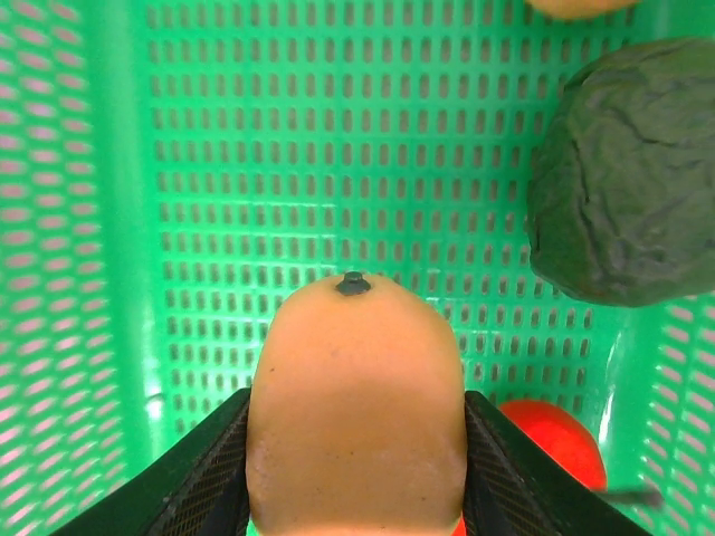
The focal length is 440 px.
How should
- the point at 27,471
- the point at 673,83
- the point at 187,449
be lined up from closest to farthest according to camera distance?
the point at 187,449 < the point at 673,83 < the point at 27,471

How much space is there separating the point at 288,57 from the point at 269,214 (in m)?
0.06

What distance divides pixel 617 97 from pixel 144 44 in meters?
0.15

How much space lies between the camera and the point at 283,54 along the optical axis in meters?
0.15

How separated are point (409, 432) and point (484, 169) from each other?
0.351ft

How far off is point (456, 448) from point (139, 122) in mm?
157

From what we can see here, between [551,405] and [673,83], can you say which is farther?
[551,405]

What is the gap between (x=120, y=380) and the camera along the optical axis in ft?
0.58

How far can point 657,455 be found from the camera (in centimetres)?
15.6

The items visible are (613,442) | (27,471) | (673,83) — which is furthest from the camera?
(613,442)

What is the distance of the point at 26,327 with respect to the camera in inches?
5.52

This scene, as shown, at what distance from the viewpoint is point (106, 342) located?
0.17 meters

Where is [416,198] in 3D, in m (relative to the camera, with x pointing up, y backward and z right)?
(0.025, -0.161, 0.022)

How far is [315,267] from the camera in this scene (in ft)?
0.56

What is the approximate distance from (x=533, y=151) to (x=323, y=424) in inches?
4.81

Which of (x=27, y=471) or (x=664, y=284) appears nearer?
(x=664, y=284)

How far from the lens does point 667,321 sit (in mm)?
150

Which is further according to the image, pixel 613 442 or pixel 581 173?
pixel 613 442

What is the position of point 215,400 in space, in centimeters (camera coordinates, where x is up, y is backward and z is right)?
(-5.8, -18.8, -6.0)

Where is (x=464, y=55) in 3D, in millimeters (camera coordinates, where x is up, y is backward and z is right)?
(72, -150, 37)

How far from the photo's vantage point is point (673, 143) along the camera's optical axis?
102 millimetres

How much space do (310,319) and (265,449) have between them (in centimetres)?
2.5

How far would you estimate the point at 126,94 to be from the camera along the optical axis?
162 mm
